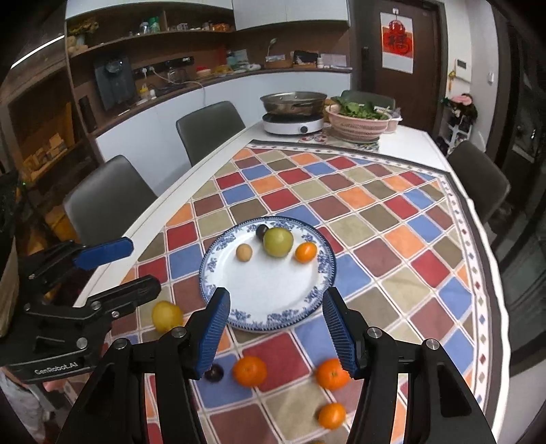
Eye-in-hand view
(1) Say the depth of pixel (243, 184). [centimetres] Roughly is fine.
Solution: Looks like 52 centimetres.
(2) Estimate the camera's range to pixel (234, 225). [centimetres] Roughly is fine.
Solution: Around 42 centimetres.
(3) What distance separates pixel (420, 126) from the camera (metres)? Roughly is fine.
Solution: That's 1.65 metres.
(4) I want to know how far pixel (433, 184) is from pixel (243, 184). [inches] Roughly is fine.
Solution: ~21 inches
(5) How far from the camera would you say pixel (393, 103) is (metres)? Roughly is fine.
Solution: I'd estimate 0.93 metres.
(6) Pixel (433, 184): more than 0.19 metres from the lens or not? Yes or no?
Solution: yes
